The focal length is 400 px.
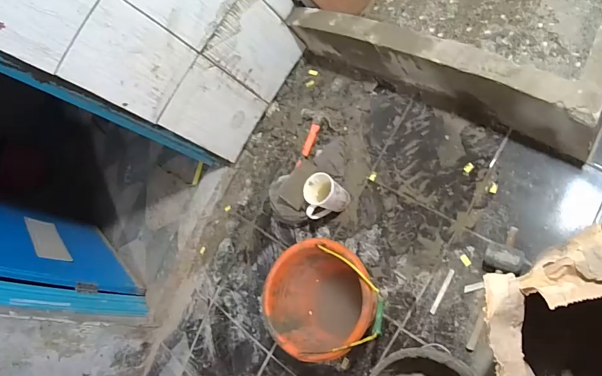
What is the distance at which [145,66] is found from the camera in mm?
989

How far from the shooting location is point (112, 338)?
1.272 meters

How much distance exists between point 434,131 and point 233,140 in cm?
65.6

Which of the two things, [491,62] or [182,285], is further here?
[182,285]

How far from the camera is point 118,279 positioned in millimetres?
1427

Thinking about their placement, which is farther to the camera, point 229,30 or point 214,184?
point 214,184

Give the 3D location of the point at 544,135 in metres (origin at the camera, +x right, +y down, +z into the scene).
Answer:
(0.609, -0.156, 0.865)

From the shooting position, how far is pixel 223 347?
4.128 feet

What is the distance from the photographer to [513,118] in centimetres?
91.0

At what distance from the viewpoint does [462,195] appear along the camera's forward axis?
971 mm

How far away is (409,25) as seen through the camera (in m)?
1.134

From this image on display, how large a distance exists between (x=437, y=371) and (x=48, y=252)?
1.332 m

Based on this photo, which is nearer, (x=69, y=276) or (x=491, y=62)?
(x=491, y=62)

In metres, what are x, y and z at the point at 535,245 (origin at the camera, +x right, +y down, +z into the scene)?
(0.562, 0.126, 0.824)

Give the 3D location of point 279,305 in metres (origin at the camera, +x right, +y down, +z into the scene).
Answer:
(-0.059, 0.303, 0.995)

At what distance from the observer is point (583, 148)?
0.771m

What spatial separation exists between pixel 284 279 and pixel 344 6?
915 mm

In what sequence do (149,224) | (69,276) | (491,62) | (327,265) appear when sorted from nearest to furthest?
(491,62), (327,265), (69,276), (149,224)

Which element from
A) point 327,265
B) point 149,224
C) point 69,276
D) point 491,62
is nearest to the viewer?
point 491,62

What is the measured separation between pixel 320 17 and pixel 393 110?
1.252 ft

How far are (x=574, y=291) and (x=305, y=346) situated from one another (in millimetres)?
699

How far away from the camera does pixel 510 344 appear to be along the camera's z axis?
37.7 cm

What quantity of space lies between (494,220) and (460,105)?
1.144ft
